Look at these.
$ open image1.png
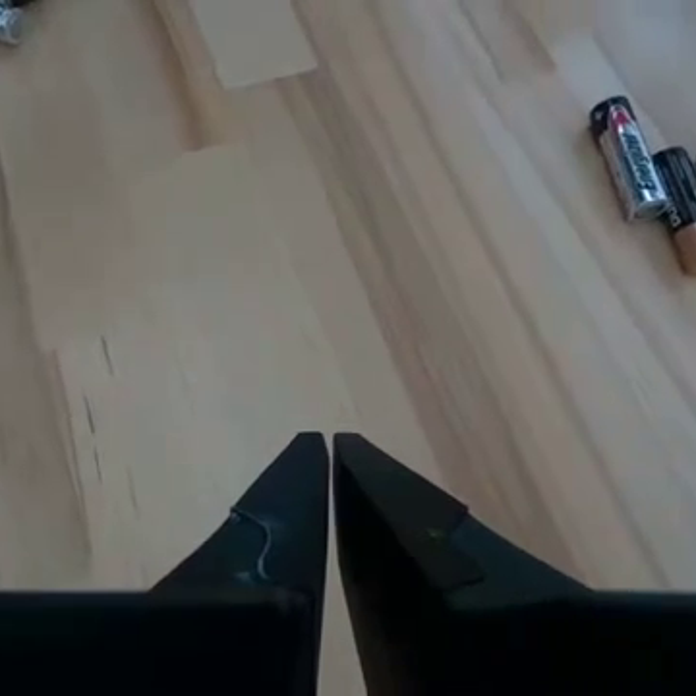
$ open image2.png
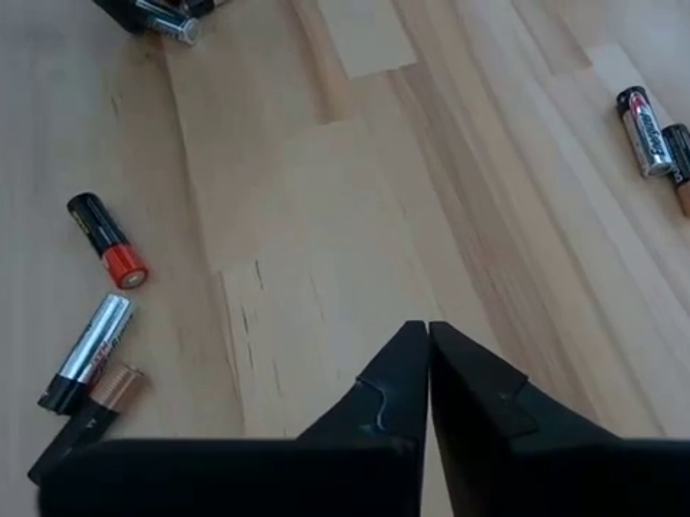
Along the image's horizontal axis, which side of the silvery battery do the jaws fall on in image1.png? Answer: left
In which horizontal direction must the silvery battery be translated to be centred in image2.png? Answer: left
